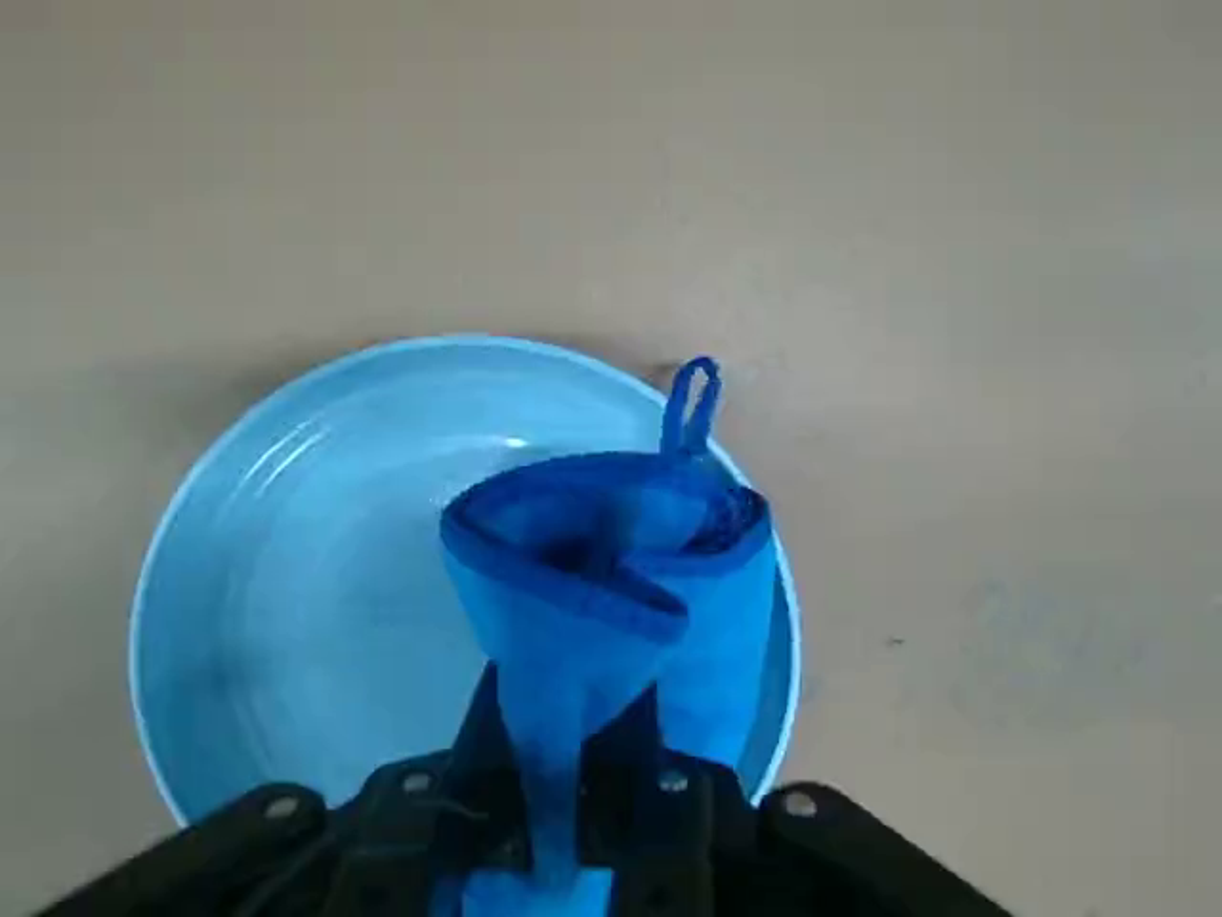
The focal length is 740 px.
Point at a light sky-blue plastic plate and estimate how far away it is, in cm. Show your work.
Pixel: (308, 654)
Endpoints: (175, 815), (507, 339)
Span in the image = sqrt((507 - 175)^2 + (815 - 339)^2) = 580 px
Real span: about 17.1 cm
Depth = focal length * real span / span in the image = 740 * 17.1 / 580 = 21.8 cm
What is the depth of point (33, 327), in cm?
22.3
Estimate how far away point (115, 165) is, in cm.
22.0
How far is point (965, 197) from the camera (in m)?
0.241
